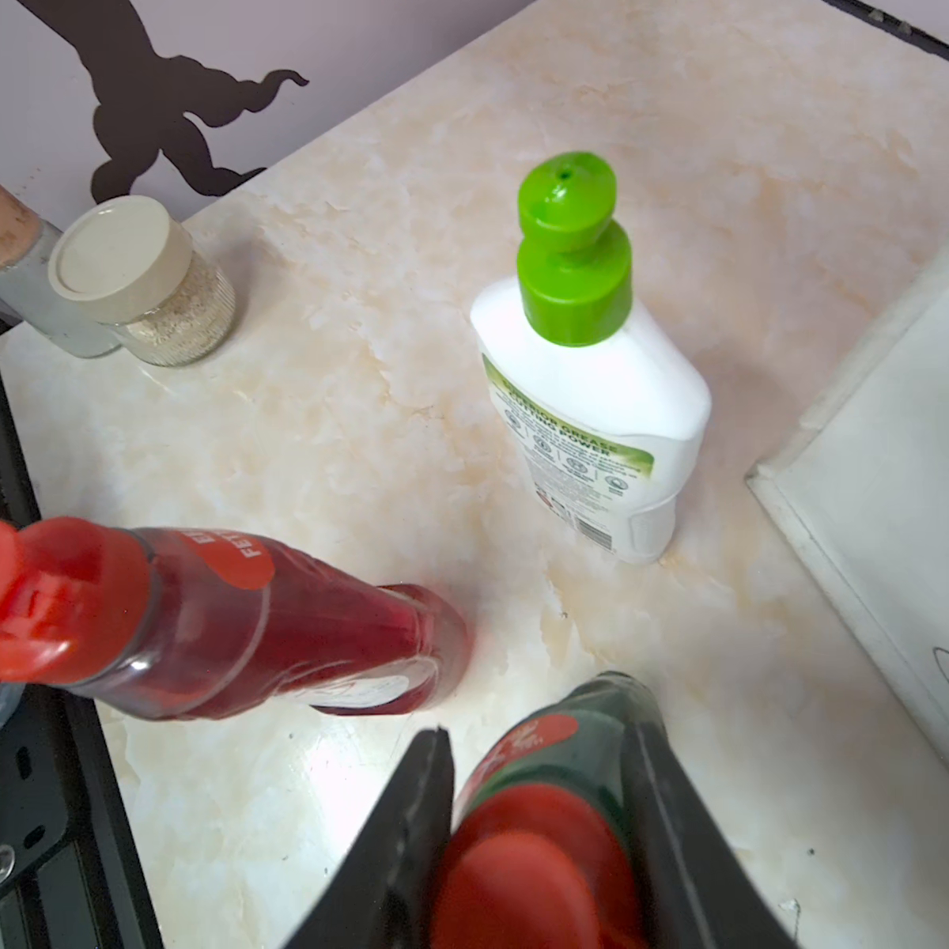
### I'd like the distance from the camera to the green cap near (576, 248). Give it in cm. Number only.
12.5

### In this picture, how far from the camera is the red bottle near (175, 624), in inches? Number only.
4.6

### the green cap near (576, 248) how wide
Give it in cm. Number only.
2.8

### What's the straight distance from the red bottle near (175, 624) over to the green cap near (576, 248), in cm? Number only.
12.0

